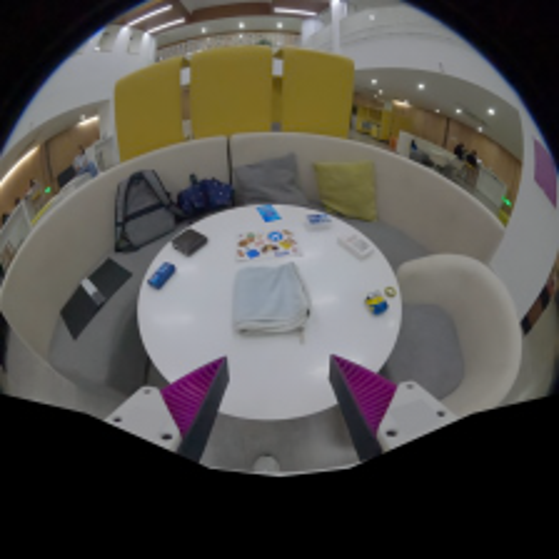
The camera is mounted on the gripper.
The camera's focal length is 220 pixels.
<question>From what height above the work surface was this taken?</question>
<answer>47.5 cm.</answer>
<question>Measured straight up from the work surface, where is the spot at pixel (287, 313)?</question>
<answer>2.7 cm.</answer>
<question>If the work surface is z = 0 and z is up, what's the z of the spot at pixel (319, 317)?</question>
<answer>0.0 cm.</answer>
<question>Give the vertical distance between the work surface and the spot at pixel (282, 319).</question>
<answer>2.5 cm.</answer>
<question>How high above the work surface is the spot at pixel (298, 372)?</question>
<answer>0.0 cm.</answer>
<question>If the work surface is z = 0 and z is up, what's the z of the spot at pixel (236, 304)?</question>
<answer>2.3 cm.</answer>
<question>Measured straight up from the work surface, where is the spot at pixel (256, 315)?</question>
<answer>2.4 cm.</answer>
